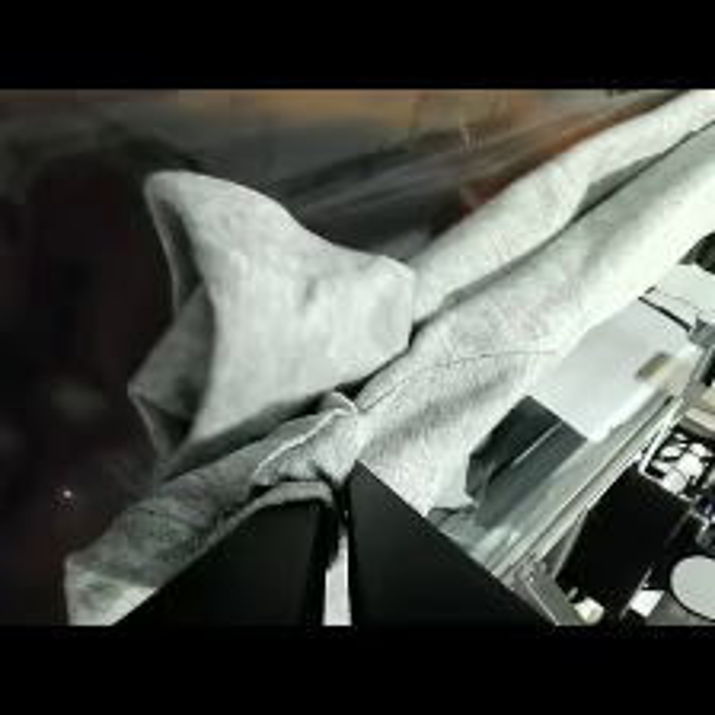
the depth at the surface at (515,556), in cm? Return JSON.
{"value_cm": 64.7}
depth of the surface at (617,477)
Report lengths in cm. Return JSON.
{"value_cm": 75.2}
Tell me the distance from the camera to the surface at (550,505). Report lengths in cm. Return JSON.
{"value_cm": 69.2}
What distance is there between the surface at (646,569) and the surface at (636,576), in cm? Return JSON.
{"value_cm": 1.3}
